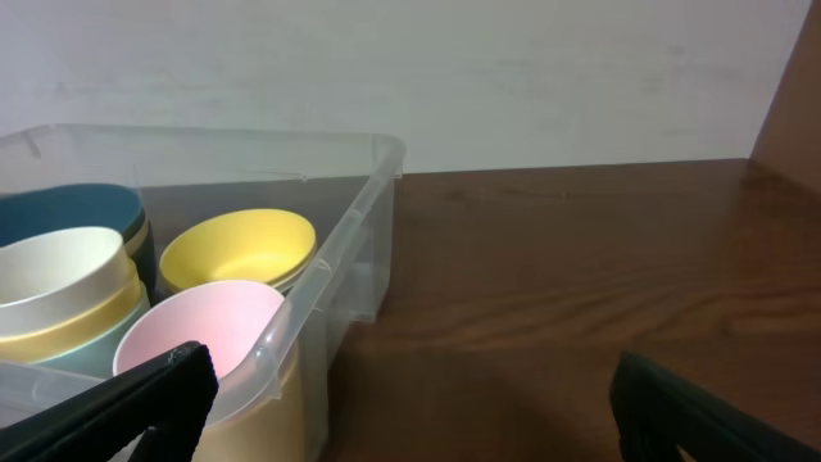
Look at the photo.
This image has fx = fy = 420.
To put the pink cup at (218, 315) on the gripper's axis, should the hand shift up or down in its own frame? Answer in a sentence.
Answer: In the end effector's frame, the vertical direction toward the pink cup at (218, 315) is down.
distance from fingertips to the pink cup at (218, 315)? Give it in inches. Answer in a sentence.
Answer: The gap is 5.8 in.
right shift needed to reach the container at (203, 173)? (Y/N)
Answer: N.
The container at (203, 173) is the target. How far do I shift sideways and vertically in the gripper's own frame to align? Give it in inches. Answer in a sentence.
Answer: Move the gripper 8.0 in left and 1.9 in down.
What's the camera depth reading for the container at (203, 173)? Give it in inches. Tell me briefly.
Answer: Around 16.0 in.
